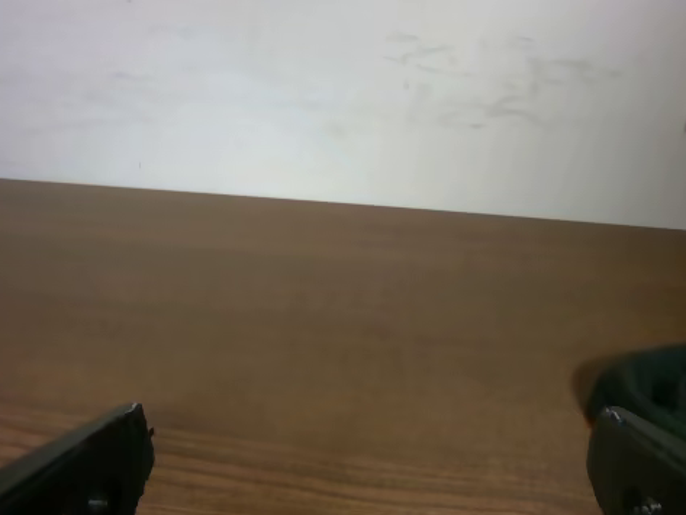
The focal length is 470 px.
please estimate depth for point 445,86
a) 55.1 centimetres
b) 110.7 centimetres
a
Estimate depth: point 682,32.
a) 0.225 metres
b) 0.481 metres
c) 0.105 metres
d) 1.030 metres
b
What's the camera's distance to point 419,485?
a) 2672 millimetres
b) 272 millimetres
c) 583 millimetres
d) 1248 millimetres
b
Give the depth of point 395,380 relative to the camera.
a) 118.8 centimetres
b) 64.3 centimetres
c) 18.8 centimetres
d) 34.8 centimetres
d
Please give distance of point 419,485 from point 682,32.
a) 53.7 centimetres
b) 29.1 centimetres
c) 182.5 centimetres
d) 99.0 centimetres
a
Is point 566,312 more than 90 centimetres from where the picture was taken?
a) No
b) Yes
a
